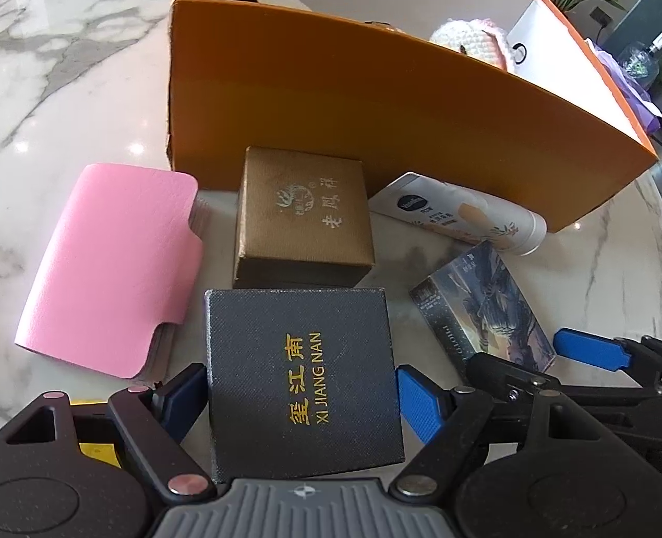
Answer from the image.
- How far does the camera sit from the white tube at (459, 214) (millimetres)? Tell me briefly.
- Estimated at 205 millimeters.
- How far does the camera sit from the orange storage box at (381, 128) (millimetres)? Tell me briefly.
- It's 165 millimeters away.
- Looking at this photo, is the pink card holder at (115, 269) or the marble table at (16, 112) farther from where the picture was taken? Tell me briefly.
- The marble table, I'd say.
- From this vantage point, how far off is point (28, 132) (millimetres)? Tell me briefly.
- About 182 millimeters.
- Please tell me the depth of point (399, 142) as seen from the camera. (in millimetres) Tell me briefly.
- 174 millimeters from the camera.
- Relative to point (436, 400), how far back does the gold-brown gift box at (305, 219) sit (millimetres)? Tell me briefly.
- 55 millimeters, approximately.
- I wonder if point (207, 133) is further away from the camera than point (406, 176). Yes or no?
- No
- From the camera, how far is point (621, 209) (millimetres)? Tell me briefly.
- Roughly 355 millimeters from the viewpoint.
